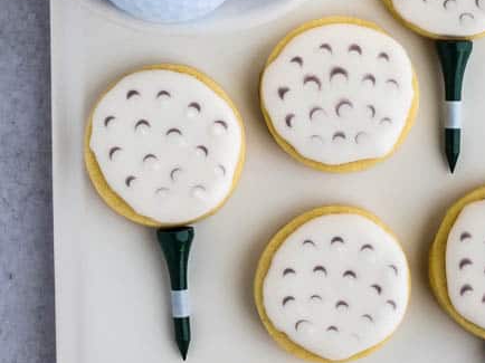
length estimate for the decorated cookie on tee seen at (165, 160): 8.4cm
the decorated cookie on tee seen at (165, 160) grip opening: 4.5cm
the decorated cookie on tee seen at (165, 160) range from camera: 45.3cm
